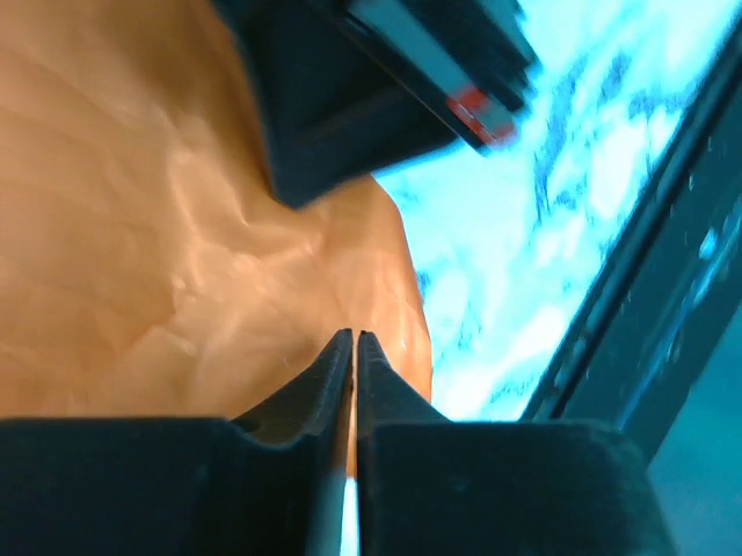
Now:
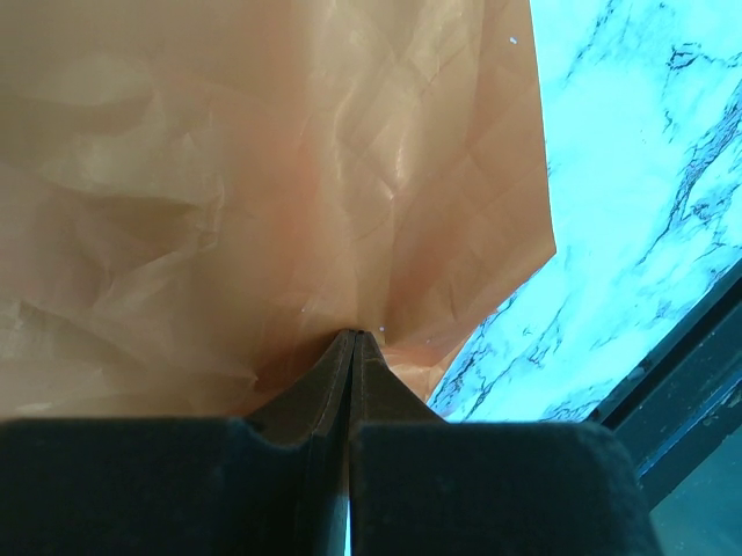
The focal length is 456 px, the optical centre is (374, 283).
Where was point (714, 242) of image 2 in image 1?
[590, 218]
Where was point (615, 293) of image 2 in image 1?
[514, 278]
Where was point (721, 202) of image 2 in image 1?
[579, 188]
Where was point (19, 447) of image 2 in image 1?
on the gripper
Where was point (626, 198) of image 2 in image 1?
[491, 203]
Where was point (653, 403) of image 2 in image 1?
[599, 368]
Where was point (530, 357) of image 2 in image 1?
[458, 342]
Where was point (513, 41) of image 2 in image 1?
hidden
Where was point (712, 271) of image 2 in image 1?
[599, 244]
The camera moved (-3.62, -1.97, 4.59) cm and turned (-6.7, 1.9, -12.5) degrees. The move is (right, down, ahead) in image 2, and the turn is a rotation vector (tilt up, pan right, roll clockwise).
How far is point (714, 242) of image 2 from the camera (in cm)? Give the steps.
Same point in image 1: (590, 218)
Lens distortion: small
Corrected for the turn = (590, 218) rotated by (6.7, -1.9, 12.5) degrees = (590, 212)
Disparity in x = 590 - 714 = -124 px
Pixels from centre = 590 - 374 = 216 px
Depth = (focal length * move right - pixels from centre * move ahead) / disparity = (456 * (-3.62) - 216 * 4.59) / (-124) = (-1650.72 - 991.44) / (-124) = -2642.16 / (-124) = 21.3 cm
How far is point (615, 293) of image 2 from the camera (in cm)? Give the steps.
Same point in image 1: (514, 278)
Lens distortion: small
Corrected for the turn = (514, 278) rotated by (6.7, -1.9, 12.5) degrees = (502, 254)
Disparity in x = 502 - 615 = -113 px
Pixels from centre = 502 - 374 = 128 px
Depth = (focal length * move right - pixels from centre * move ahead) / disparity = (456 * (-3.62) - 128 * 4.59) / (-113) = (-1650.72 - 587.52) / (-113) = -2238.24 / (-113) = 19.8 cm
